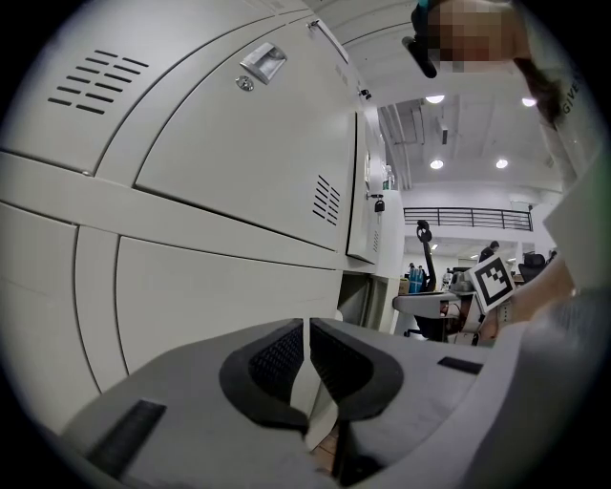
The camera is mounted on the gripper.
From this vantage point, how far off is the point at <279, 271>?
6.0 inches
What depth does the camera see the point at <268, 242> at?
5.5 inches
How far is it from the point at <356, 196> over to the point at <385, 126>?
201.2 inches
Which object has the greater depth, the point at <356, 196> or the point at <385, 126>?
The point at <385, 126>
